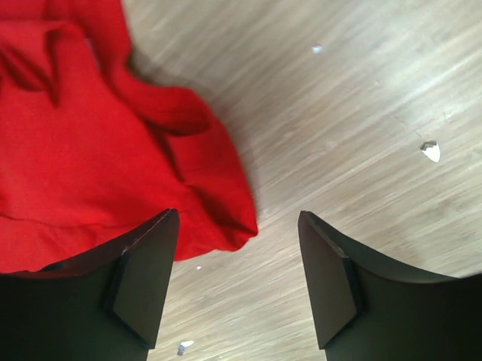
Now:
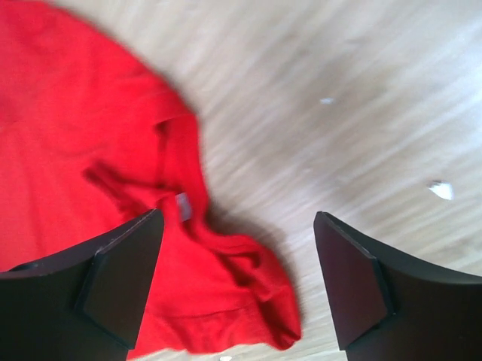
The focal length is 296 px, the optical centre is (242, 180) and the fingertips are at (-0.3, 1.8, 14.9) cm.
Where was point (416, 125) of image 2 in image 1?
[416, 82]
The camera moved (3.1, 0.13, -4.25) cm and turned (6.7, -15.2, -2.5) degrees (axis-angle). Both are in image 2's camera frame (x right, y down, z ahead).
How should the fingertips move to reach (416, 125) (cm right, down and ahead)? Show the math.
Same point in image 1: (416, 82)
Lens distortion: small
Without the rotation = (416, 82) rotated by (-6.7, 15.2, 2.5) degrees = (540, 113)
Disparity in x = 540 - 416 = 124 px
Pixels from centre = 540 - 242 = 298 px
Depth = (focal length * move right - pixels from centre * move ahead) / disparity = (296 * 3.1 - 298 * (-4.25)) / 124 = (917.6 - (-1266.5)) / 124 = 2184.1 / 124 = 17.6 cm
Right of the camera: about 10.5 cm
Down from the camera: about -3.3 cm
Offset = (right, down, depth) - fingertips = (10.5, -3.3, 17.6) - (-0.3, 1.8, 14.9) = (10.8, -5.1, 2.7) cm
If I closed now, would that point be between the fingertips? no
